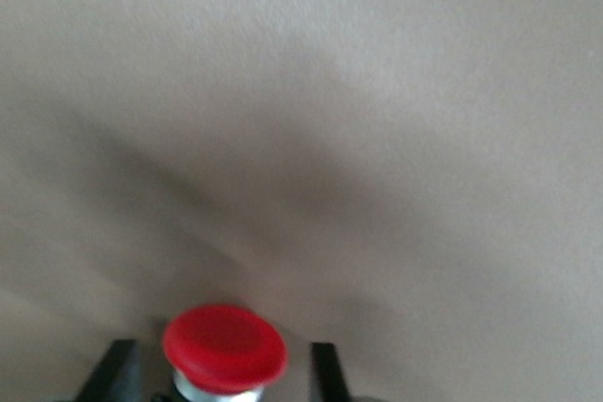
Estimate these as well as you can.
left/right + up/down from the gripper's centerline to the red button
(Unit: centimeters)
left 0.0 cm, up 0.6 cm
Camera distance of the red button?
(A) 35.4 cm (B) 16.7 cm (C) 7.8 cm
(B) 16.7 cm
